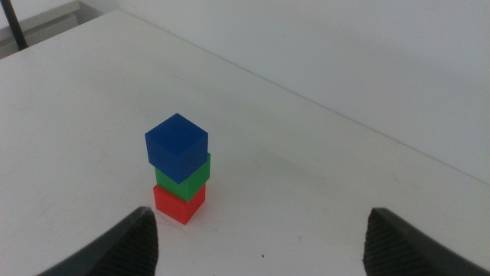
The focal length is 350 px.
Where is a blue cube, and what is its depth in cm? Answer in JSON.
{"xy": [178, 138], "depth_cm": 39.6}
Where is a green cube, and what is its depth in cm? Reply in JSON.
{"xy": [184, 190], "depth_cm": 43.5}
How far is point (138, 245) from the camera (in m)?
0.098
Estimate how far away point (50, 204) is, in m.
0.498
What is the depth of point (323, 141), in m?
0.640
